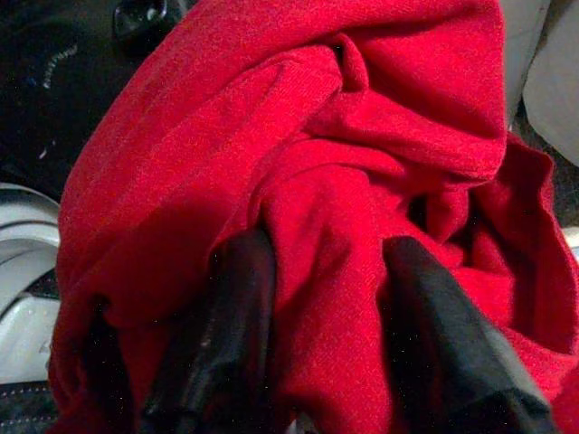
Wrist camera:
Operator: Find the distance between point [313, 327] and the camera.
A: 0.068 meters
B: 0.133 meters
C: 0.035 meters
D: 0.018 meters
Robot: A: 0.068 meters
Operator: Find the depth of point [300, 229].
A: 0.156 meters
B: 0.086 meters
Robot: B: 0.086 meters
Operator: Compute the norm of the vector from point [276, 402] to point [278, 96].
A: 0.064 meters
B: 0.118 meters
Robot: A: 0.064 meters
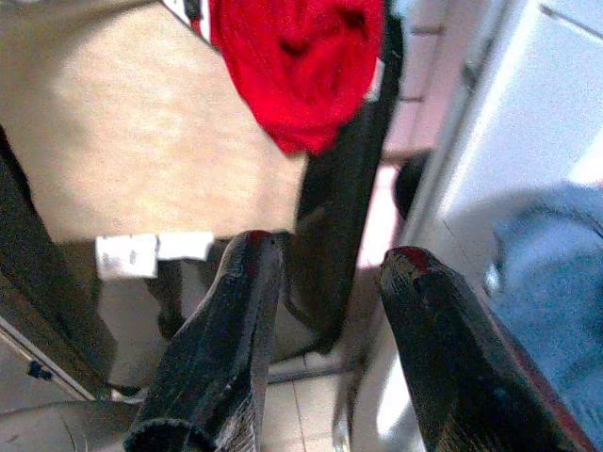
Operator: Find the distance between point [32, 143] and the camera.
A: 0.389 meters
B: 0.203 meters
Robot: A: 0.389 meters
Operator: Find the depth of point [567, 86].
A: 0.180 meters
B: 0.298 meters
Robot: B: 0.298 meters
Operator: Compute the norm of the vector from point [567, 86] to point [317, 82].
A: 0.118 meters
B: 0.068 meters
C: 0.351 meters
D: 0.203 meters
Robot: D: 0.203 meters
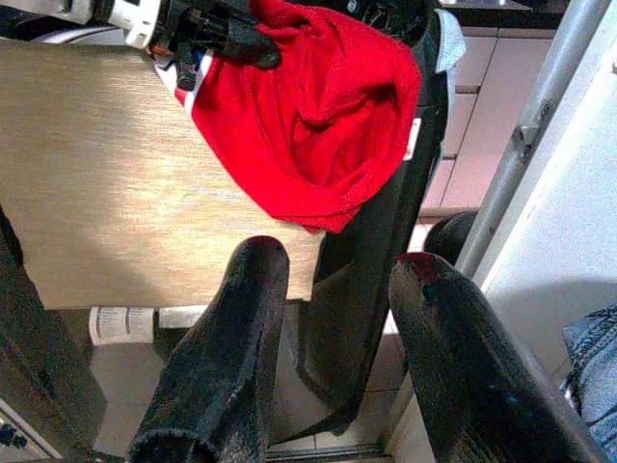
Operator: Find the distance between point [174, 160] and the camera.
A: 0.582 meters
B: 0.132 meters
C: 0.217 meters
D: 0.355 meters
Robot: D: 0.355 meters
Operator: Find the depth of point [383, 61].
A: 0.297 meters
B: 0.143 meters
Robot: A: 0.297 meters
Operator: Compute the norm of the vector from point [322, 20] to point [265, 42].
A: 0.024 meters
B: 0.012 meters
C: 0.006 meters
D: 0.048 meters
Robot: D: 0.048 meters
